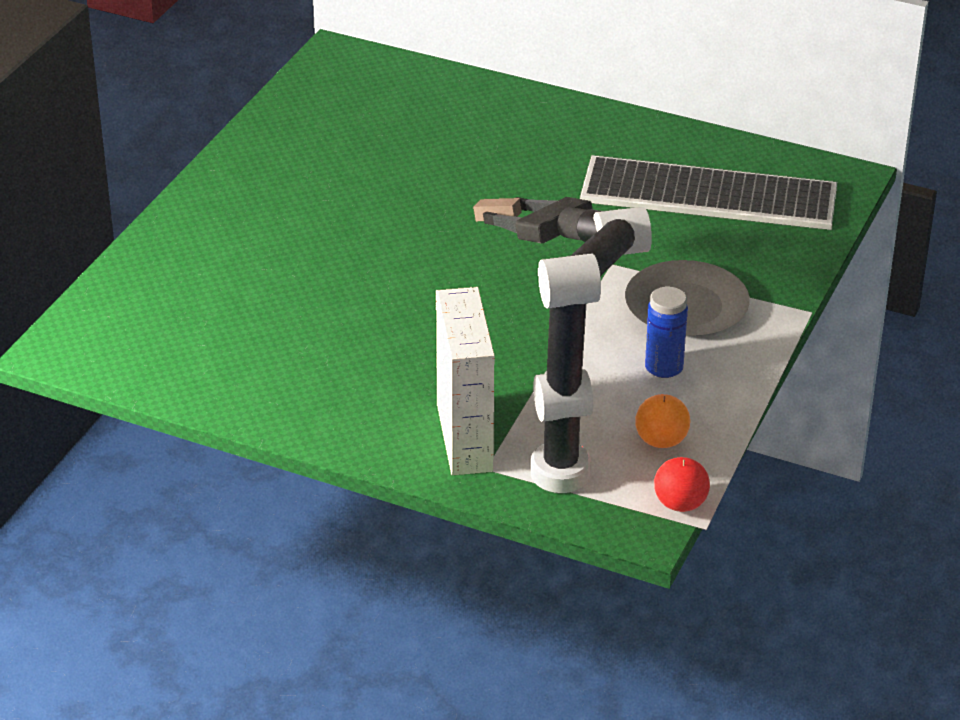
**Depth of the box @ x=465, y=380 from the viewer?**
349 cm

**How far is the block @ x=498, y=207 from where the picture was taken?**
380 cm

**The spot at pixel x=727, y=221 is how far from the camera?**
411 cm

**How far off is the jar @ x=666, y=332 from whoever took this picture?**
372 cm

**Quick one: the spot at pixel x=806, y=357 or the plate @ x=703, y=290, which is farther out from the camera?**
the spot at pixel x=806, y=357

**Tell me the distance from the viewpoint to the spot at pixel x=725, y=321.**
387 cm

